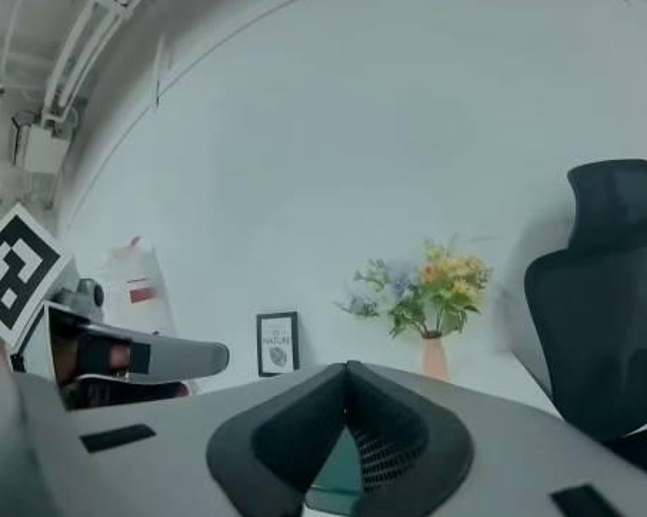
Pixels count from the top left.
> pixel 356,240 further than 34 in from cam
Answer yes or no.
No
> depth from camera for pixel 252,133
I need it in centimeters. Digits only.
66.3
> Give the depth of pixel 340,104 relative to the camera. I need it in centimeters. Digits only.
54.6
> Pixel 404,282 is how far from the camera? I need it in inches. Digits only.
13.9
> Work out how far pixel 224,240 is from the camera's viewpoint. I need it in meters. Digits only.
0.739
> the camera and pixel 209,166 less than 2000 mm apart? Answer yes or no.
Yes
